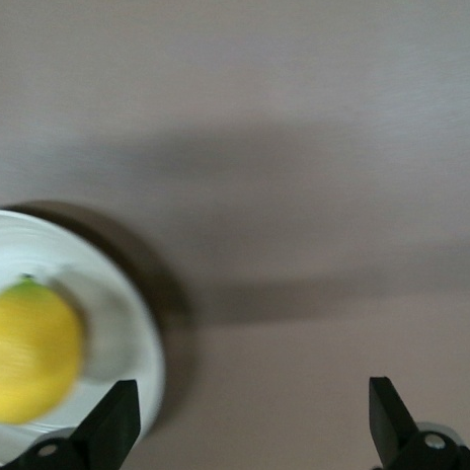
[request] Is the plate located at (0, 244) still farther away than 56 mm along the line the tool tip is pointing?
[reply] Yes.
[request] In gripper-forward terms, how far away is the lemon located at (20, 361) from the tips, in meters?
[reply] About 0.065 m.
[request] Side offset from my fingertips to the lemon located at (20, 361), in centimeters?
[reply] 14.2 cm left.
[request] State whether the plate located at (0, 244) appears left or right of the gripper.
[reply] Left.
